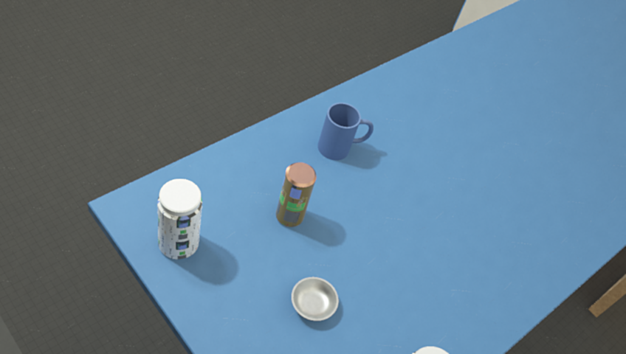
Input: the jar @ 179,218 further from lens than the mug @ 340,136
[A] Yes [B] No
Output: B
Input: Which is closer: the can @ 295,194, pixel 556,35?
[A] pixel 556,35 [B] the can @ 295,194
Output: B
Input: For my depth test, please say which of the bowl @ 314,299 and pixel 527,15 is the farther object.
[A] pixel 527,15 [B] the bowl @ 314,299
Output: A
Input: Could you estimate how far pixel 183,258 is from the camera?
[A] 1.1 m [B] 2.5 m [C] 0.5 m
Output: A
